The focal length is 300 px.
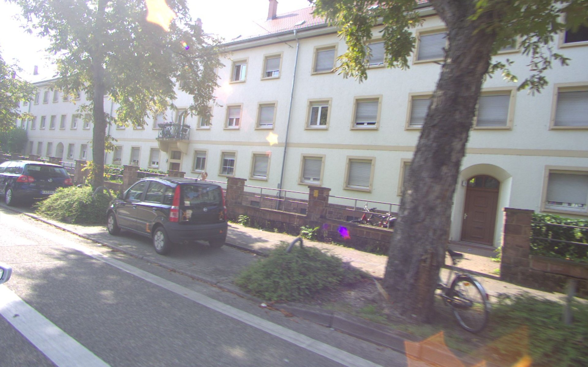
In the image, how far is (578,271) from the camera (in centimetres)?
628

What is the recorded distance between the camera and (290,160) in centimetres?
1738

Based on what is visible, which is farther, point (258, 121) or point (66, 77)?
point (258, 121)

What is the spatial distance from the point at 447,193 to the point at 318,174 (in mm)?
12727

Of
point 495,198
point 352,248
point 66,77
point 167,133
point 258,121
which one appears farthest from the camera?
point 167,133

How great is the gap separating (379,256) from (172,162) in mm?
19121

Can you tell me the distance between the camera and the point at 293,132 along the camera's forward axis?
684 inches

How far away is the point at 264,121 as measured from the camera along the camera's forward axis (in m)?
18.7

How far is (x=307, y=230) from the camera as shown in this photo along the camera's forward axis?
9.56m

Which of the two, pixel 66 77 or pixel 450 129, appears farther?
pixel 66 77

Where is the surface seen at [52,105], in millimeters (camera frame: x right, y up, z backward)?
(-27899, 9495, -34660)

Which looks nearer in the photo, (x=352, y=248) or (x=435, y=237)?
(x=435, y=237)

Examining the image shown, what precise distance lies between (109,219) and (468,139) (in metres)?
7.85

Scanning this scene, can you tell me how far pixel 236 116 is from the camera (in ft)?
65.7

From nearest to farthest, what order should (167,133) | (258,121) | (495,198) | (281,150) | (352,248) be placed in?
(352,248)
(495,198)
(281,150)
(258,121)
(167,133)

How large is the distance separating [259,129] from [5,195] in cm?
1195

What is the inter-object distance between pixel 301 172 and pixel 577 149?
11567mm

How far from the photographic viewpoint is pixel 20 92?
15.5 metres

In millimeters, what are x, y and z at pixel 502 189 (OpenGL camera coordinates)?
(8571, 75, -12519)

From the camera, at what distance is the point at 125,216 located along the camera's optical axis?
6.97 m

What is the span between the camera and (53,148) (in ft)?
111

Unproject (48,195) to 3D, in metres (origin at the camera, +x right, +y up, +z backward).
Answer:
(-8.32, -0.14, -10.19)

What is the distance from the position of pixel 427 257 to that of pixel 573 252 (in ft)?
17.9
